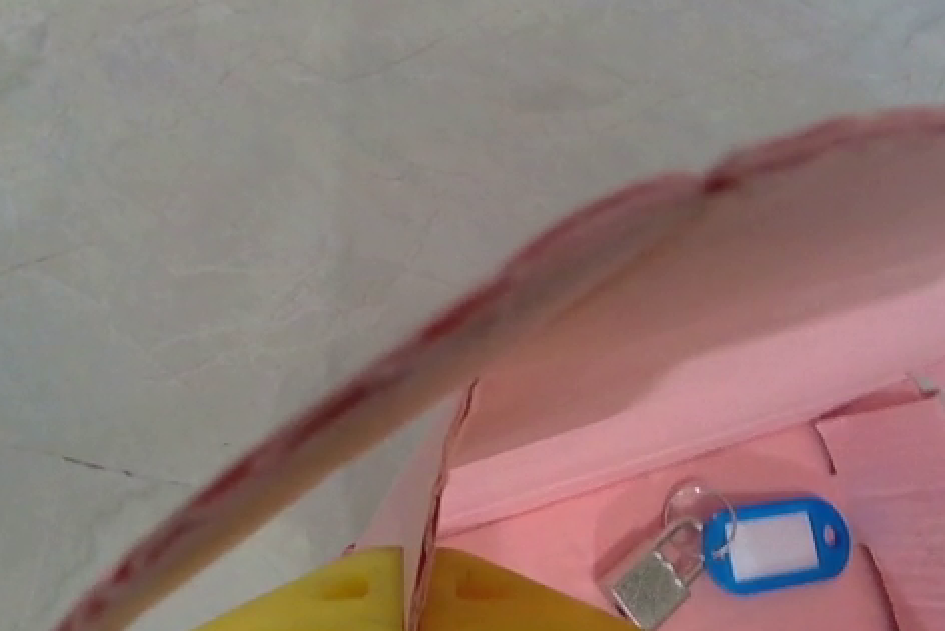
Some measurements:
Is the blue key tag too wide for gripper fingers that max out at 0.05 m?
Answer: No
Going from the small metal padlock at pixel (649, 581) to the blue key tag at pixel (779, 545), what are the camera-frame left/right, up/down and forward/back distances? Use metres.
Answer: Right 0.039 m, up 0.006 m and forward 0.009 m
